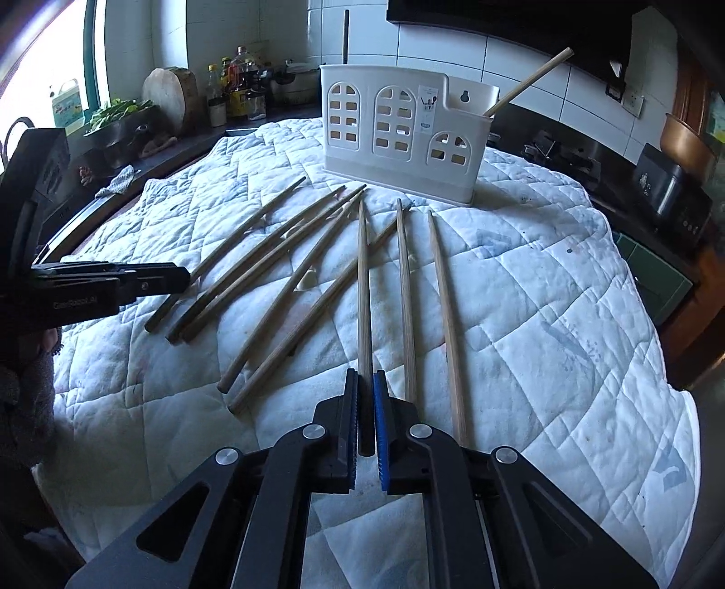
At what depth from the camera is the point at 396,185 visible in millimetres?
293

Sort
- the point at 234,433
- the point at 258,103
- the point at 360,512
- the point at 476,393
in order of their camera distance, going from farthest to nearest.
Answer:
the point at 258,103
the point at 476,393
the point at 234,433
the point at 360,512

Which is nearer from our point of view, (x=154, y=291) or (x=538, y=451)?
(x=538, y=451)

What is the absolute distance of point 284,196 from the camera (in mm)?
274

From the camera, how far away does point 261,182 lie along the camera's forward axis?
0.305 m

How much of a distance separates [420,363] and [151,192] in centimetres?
43.5

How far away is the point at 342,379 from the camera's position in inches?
5.81

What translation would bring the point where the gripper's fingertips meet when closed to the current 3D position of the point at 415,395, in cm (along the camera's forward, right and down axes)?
(1.1, 2.7, 0.9)

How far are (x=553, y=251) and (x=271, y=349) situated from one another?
28.1cm

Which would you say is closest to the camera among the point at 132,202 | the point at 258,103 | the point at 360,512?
the point at 360,512

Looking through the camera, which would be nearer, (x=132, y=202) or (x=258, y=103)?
(x=132, y=202)

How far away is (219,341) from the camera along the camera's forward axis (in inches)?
6.22

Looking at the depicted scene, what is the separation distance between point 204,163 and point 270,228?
0.297m

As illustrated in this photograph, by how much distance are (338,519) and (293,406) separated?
0.063 meters

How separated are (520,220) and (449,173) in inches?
3.91

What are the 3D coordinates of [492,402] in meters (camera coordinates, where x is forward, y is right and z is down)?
(0.139, 0.074, 0.053)

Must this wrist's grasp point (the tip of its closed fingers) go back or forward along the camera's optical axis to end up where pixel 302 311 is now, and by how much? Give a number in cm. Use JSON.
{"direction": "forward", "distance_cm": 4.7}

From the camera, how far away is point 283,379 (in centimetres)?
14.6

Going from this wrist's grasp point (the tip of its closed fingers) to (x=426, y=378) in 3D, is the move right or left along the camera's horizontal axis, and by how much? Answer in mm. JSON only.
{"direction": "right", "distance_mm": 35}

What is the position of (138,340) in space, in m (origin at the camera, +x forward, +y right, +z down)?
(0.154, -0.161, 0.023)

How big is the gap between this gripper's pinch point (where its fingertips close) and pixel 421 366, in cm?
4.2

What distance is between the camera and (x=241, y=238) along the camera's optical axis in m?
0.227

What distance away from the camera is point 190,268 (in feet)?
0.662

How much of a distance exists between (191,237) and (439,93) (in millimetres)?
278

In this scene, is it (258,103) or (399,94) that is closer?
(399,94)

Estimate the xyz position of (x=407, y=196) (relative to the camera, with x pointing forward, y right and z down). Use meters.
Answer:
(0.287, 0.051, -0.123)

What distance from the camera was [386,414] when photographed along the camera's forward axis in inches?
3.23
